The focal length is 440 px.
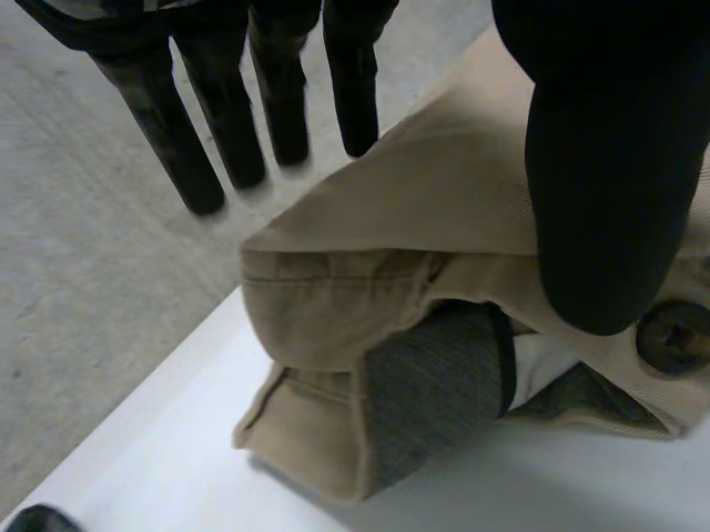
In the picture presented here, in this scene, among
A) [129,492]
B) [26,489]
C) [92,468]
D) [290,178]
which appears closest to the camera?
[129,492]

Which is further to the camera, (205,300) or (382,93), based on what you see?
(382,93)

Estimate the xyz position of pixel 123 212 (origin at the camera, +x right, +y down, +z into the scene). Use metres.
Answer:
(-0.278, -0.069, 0.518)

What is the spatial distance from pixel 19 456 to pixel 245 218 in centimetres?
36.4

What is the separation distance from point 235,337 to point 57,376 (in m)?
0.238

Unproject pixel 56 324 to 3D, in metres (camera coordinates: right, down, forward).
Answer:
(-0.331, 0.060, 0.476)

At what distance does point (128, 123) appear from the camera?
0.525 meters

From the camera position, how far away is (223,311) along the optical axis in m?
0.518

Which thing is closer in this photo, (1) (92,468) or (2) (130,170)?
(1) (92,468)

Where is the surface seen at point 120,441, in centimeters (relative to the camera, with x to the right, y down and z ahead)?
(-20.9, 15.3, 38.2)

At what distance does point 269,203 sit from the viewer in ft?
2.032

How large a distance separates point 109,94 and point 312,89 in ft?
0.925

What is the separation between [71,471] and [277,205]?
39.1 cm

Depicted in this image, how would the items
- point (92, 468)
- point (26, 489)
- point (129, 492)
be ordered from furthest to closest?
point (26, 489), point (92, 468), point (129, 492)

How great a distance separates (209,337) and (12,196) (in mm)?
259

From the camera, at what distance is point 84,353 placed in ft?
1.604

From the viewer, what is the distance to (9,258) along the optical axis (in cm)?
45.7

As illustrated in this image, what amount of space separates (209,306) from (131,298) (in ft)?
0.302

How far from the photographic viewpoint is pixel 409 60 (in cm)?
78.0

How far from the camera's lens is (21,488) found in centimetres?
45.2

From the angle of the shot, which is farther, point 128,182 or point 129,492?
point 128,182

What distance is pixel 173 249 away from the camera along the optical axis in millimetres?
547

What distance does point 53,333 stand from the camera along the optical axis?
474mm
